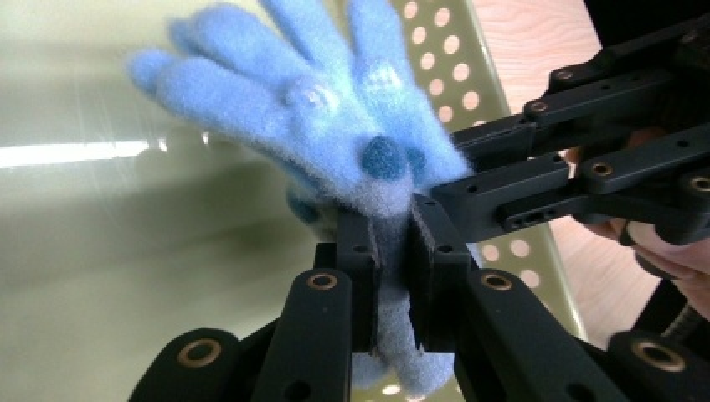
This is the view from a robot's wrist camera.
(1) What's the camera depth reading for the surface at (121, 37)?
Solution: I'd estimate 0.158 m.
(2) Depth comparison between the surface at (37, 97) and the surface at (282, 76): which is farther?
Solution: The surface at (37, 97) is further.
(3) how far away is the surface at (241, 324) from the camera in this shot
Solution: 0.161 m from the camera.
(4) Quick one: depth of the surface at (414, 156)?
Solution: Looks like 0.104 m.
(5) If I'm looking through this camera, how far away is the surface at (612, 123)?
Solution: The depth is 0.133 m.
(6) Depth of the surface at (302, 77) from the viewer?
Solution: 0.090 m.
